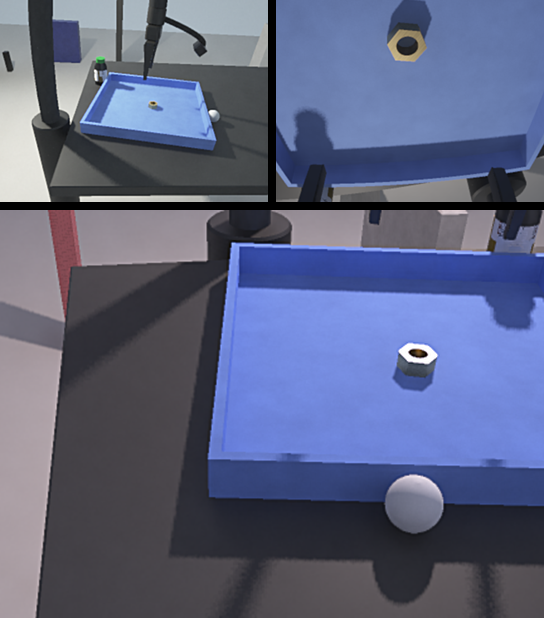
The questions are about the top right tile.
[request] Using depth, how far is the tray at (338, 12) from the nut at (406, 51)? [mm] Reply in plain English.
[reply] approx 60 mm
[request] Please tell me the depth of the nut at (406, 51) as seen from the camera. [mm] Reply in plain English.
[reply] It's 193 mm away.
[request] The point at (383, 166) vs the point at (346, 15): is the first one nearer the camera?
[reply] no
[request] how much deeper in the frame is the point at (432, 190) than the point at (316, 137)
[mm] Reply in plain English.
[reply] That's about 1666 mm.
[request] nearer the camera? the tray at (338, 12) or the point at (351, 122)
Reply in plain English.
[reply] That's the tray at (338, 12).
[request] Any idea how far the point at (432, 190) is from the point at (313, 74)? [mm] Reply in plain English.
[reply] 1889 mm or so.
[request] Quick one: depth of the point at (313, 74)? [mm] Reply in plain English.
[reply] It's about 206 mm away.
